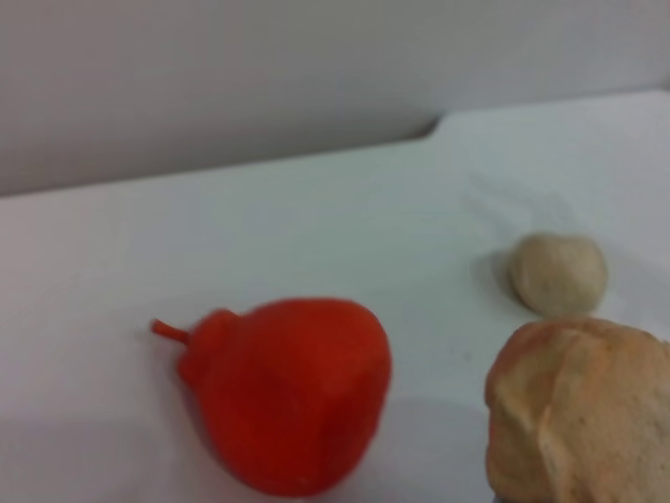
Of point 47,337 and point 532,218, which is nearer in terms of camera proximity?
point 47,337

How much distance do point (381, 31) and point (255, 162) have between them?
0.354ft

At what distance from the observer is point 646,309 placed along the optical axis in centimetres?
43.7

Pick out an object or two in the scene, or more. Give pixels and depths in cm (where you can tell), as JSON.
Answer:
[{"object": "red pear-shaped toy", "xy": [288, 393], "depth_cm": 23.3}, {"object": "bread", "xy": [581, 414]}]

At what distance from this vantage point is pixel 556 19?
0.47m

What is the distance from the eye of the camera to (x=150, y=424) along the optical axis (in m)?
0.26

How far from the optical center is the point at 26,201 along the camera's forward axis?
1.010ft

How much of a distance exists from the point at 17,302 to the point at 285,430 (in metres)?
0.13

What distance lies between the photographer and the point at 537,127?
1.799 feet

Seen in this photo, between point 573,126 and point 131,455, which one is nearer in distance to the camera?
point 131,455

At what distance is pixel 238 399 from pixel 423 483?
103mm

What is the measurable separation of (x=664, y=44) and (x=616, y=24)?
0.11 meters

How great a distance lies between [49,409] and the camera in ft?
0.81

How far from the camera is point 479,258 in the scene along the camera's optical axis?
40.7 cm

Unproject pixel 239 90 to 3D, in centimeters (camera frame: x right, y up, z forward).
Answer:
(-5.0, 9.2, 36.1)

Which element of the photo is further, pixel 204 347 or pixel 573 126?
pixel 573 126

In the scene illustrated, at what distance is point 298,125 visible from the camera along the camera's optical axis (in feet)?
1.36

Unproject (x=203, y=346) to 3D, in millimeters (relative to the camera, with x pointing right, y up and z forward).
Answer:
(-51, -38, 263)
